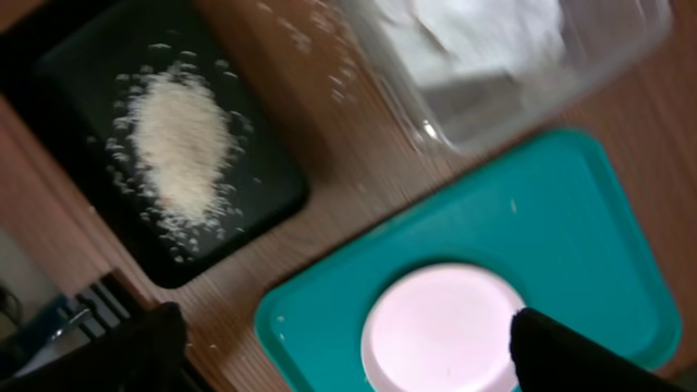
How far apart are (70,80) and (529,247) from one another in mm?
506

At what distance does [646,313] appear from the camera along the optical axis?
1.332ft

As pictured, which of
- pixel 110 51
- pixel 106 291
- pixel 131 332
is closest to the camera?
pixel 131 332

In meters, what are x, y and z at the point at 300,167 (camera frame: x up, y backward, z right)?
(0.031, -0.368, -0.052)

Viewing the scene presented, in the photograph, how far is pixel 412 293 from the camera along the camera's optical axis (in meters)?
0.39

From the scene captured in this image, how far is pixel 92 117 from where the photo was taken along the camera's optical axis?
0.35m

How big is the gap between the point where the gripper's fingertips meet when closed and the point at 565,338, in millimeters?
51

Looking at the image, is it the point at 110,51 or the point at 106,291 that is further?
the point at 106,291

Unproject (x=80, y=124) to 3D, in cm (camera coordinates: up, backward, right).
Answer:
(7.3, -35.3, -27.3)

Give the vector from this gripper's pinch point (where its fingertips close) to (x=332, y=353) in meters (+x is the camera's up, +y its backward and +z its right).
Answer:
(-0.147, -0.311, -0.020)

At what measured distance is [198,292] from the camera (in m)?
0.39

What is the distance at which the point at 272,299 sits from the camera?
15.40 inches

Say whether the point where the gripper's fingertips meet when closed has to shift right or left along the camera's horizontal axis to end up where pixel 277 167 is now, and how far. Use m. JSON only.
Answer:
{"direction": "left", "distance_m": 0.075}

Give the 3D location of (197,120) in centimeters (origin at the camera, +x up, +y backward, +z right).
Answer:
(7.7, -35.5, -15.4)

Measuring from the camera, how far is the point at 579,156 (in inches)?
14.55

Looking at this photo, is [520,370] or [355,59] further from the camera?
[355,59]

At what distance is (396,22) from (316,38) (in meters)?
0.08

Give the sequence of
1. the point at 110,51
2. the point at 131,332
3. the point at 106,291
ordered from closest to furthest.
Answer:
the point at 131,332
the point at 110,51
the point at 106,291

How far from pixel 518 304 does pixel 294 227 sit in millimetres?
266

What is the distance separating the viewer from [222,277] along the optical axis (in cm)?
38.8

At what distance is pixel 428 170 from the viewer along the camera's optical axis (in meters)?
0.37

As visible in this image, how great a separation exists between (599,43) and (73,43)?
51.3 centimetres

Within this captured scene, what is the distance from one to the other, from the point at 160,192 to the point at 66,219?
0.11 metres

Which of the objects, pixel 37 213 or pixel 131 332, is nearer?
pixel 131 332

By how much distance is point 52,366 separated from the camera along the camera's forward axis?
6.0 centimetres

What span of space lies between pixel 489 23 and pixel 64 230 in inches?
18.48

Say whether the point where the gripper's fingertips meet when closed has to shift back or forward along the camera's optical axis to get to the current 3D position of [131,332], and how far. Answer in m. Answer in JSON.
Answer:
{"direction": "back", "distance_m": 0.023}
